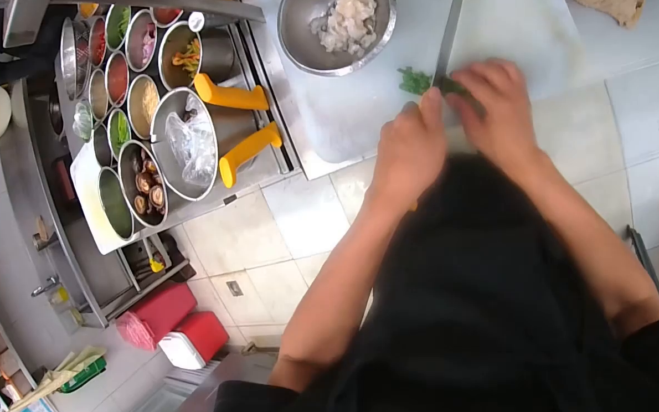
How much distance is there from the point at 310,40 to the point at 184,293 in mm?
2143

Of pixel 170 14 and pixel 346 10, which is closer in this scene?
pixel 346 10

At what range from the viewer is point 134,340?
72.36 inches

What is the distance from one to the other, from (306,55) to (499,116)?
0.267 m

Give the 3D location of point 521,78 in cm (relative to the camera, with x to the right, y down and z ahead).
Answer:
(21.3, -14.5, 31.9)

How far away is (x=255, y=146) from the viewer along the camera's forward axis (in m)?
0.511

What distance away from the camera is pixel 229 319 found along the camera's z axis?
222.4 centimetres

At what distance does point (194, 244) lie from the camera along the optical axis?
6.751ft

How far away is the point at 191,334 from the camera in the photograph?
2117mm

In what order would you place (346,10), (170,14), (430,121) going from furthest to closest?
(170,14)
(346,10)
(430,121)

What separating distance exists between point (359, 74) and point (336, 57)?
0.040 m

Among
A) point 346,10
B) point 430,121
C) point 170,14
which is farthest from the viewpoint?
point 170,14

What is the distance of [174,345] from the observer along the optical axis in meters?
2.081

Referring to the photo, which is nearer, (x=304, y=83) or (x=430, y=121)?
(x=430, y=121)

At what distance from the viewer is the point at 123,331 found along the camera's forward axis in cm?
185.9

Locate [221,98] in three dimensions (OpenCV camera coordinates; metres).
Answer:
(-0.159, -0.149, 0.451)

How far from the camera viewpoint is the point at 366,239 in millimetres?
334

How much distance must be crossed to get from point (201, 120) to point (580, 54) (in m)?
0.557

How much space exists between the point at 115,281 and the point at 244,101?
71.10 inches

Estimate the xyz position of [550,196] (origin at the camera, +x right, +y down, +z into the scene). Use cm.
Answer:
(23.5, -0.8, 31.0)

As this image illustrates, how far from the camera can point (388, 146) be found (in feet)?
1.116

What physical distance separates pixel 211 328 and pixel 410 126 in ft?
7.305
